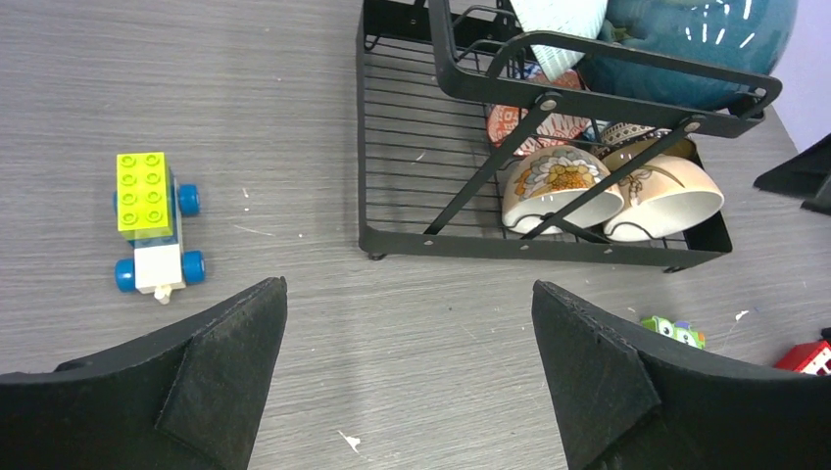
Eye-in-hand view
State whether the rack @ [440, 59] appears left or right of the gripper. right
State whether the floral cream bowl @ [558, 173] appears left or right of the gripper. right
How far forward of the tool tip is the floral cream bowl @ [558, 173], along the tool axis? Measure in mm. 203
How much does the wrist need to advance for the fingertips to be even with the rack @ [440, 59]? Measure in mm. 118
